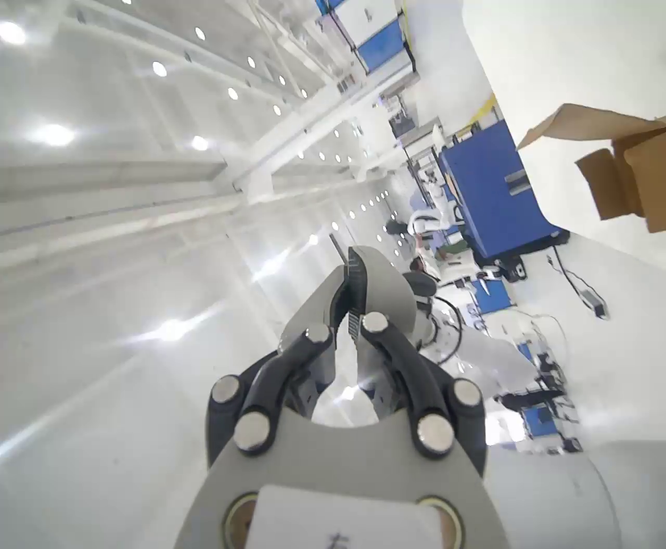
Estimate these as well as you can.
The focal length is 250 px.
Query: Tell me the distance between the point at (x=342, y=147) and the point at (x=452, y=404). Answer in metres.
Result: 7.44 meters
Query: Distance of the point at (x=603, y=369) from camera < 1 meter?
Result: nope
Query: If you measured from the camera, would the point at (x=342, y=147) or the point at (x=375, y=54) be closer?
Result: the point at (x=375, y=54)
Query: Say the depth of the point at (x=609, y=230). Answer in metres.
Result: 0.42 meters
Query: For the log: distance between the point at (x=259, y=294) and the point at (x=251, y=336) in metres?
Result: 0.75 meters
Query: The point at (x=452, y=404) or the point at (x=251, y=336), farther from camera?
Result: the point at (x=251, y=336)
